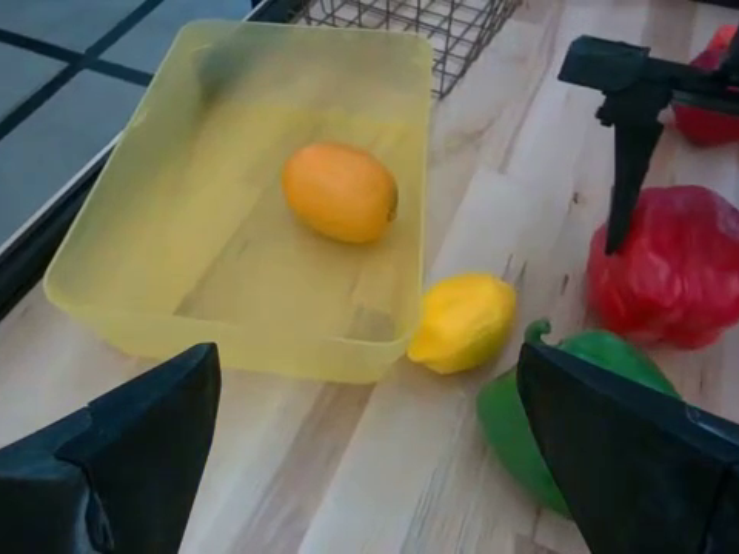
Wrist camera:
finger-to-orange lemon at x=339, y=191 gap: 20.4 cm.
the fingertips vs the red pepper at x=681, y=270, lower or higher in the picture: Lower.
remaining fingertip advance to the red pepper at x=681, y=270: 13.7 cm.
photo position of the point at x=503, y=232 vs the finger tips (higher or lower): Higher.
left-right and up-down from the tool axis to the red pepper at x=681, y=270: Right: 16.7 cm / down: 2.3 cm.
